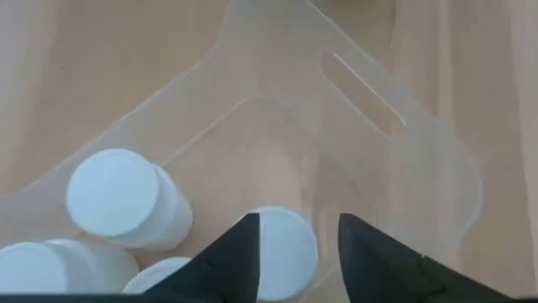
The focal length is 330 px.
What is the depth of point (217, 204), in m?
0.204
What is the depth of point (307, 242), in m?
0.130
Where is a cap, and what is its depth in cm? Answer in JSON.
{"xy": [115, 183], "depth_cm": 13.1}
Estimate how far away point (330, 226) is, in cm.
20.4
